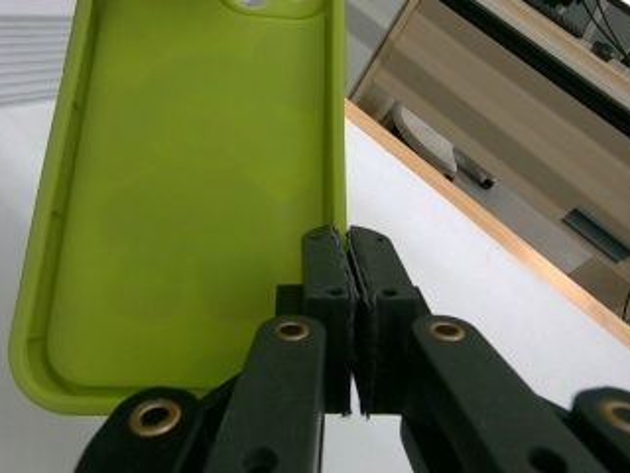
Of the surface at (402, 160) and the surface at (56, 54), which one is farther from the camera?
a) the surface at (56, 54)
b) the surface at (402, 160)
b)
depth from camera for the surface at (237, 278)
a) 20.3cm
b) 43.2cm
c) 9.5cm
c)
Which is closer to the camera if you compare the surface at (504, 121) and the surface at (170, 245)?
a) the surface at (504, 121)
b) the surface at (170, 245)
b)
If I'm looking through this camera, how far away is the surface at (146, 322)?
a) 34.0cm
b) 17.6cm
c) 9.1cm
c)
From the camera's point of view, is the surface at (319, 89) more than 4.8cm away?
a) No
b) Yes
b)
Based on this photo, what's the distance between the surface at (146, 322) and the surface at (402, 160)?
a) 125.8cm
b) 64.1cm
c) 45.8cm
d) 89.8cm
c)
